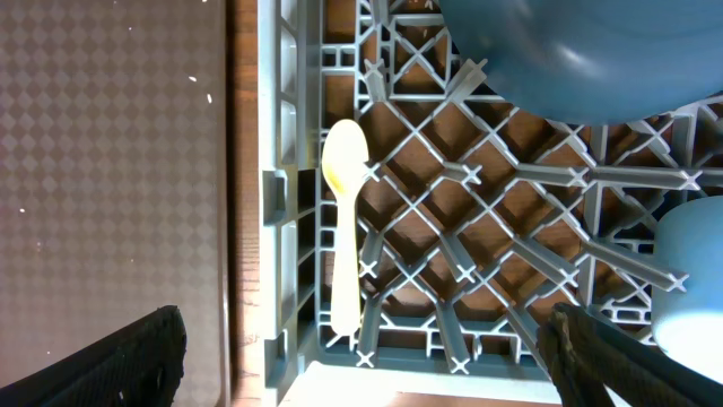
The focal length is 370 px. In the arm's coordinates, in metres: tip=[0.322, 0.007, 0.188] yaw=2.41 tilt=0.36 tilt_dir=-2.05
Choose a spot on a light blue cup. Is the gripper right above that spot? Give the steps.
Light blue cup: at (689, 233)
Spot straight below the gripper: (381, 230)
Offset right in the image ≈ 0.177 m
Offset up in the image ≈ 0.008 m
Image right, in the arm's axes = (cos(yaw), sin(yaw)) = (cos(2.41), sin(2.41)) = (-0.744, 0.668)
Image up, in the arm's axes = (-sin(yaw), cos(yaw)) = (-0.668, -0.744)
Move = offset right × image right + offset up × image up = 0.177 × (-0.744, 0.668) + 0.008 × (-0.668, -0.744) = (-0.137, 0.112) m
New position = tip + move = (0.322, 0.007) + (-0.137, 0.112) = (0.185, 0.119) m
Distance to move = √((-0.137)² + 0.112²) = 0.177 m
Lined up (within 0.02 m)? 0.177 ≥ 0.02, so no
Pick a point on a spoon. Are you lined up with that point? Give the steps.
Spoon: at (345, 156)
Spot straight below the gripper: (381, 230)
Offset right in the image ≈ -0.025 m
Offset up in the image ≈ 0.053 m
Image right, in the arm's axes = (cos(yaw), sin(yaw)) = (cos(2.41), sin(2.41)) = (-0.744, 0.668)
Image up, in the arm's axes = (-sin(yaw), cos(yaw)) = (-0.668, -0.744)
Move = offset right × image right + offset up × image up = -0.025 × (-0.744, 0.668) + 0.053 × (-0.668, -0.744) = (-0.017, -0.056) m
New position = tip + move = (0.322, 0.007) + (-0.017, -0.056) = (0.305, -0.049) m
Distance to move = √((-0.017)² + (-0.056)²) = 0.059 m
Lined up (within 0.02 m)? 0.059 ≥ 0.02, so no
